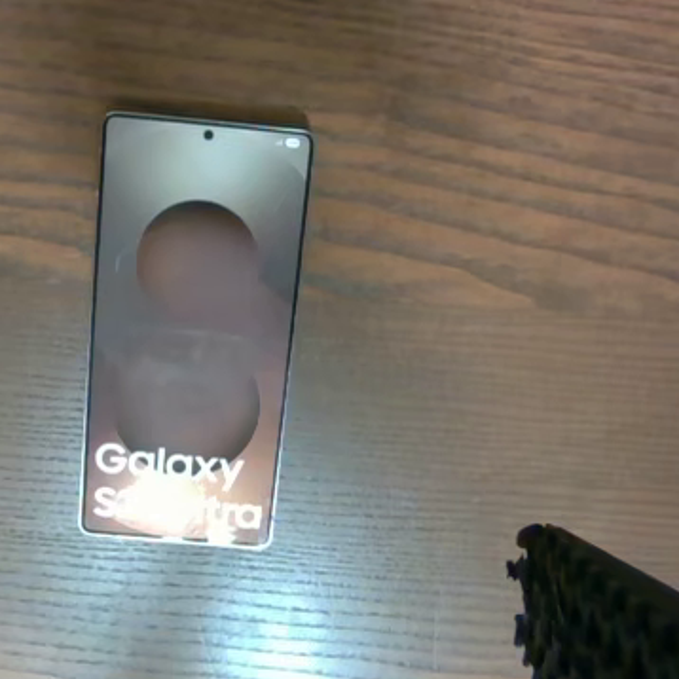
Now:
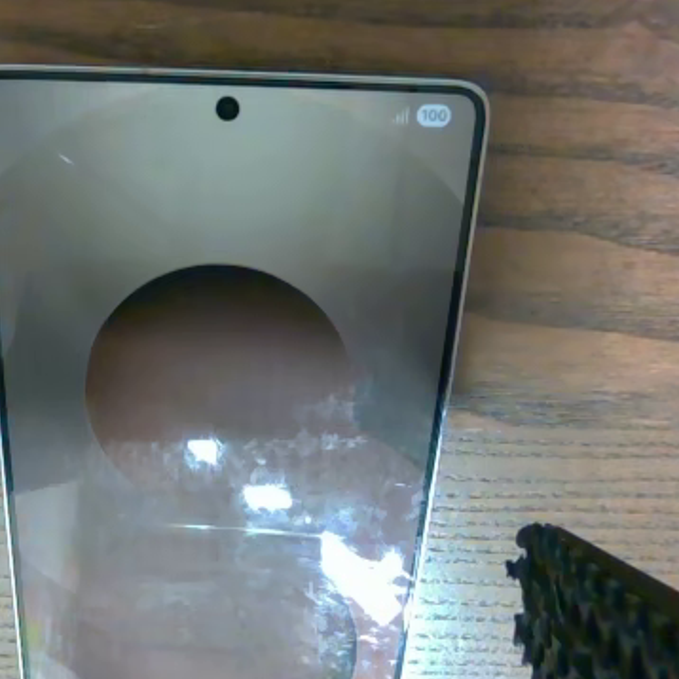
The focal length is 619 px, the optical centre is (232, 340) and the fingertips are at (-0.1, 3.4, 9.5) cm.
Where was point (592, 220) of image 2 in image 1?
[371, 198]
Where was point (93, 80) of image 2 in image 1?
[154, 120]
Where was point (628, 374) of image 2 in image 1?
[393, 274]
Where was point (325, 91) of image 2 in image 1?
[248, 131]
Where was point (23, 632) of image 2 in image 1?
[92, 400]
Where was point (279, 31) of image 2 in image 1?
[233, 106]
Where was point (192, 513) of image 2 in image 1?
[181, 325]
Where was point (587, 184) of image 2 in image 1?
[366, 181]
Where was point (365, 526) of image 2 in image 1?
[264, 335]
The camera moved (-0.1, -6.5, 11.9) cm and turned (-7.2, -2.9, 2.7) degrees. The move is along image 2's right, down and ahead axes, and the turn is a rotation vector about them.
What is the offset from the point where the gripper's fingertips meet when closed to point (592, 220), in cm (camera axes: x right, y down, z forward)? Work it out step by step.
In image 1: (371, 198)
Lens distortion: small
With the camera's turn undone = (371, 198) rotated by (7.2, 2.9, -2.7) degrees = (401, 103)
Parallax in x = 401 - 592 = -191 px
Pixels from centre = 401 - 232 = 169 px
Depth = (focal length * move right - pixels from centre * move ahead) / parallax = (619 * (-0.1) - 169 * 11.9) / (-191) = (-61.9 - 2011.1) / (-191) = -2073 / (-191) = 10.9 cm
Right of the camera = (x - centre x) * depth / focal length = (592 - 232) * 10.9 / 619 = 6.3 cm
Down from the camera = (y - centre y) * depth / focal length = (220 - 340) * 10.9 / 619 = -2.1 cm
Offset = (right, down, depth) - fingertips = (6.3, -2.1, 10.9) - (-0.1, 3.4, 9.5) = (6.4, -5.5, 1.4) cm
Would closing now pinch that exact spot? no
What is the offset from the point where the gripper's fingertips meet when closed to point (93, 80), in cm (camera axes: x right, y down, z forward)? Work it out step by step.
In image 1: (154, 120)
Lens distortion: small
With the camera's turn undone = (154, 120) rotated by (7.2, 2.9, -2.7) degrees = (170, 33)
Parallax in x = 170 - 93 = 77 px
Pixels from centre = 170 - 232 = -62 px
Depth = (focal length * move right - pixels from centre * move ahead) / parallax = (619 * (-0.1) - (-62) * 11.9) / 77 = (-61.9 - (-737.8)) / 77 = 675.9 / 77 = 8.8 cm
Right of the camera = (x - centre x) * depth / focal length = (93 - 232) * 8.8 / 619 = -2.0 cm
Down from the camera = (y - centre y) * depth / focal length = (80 - 340) * 8.8 / 619 = -3.7 cm
Offset = (right, down, depth) - fingertips = (-2.0, -3.7, 8.8) - (-0.1, 3.4, 9.5) = (-1.9, -7.1, -0.7) cm
Would closing now pinch that exact spot? no
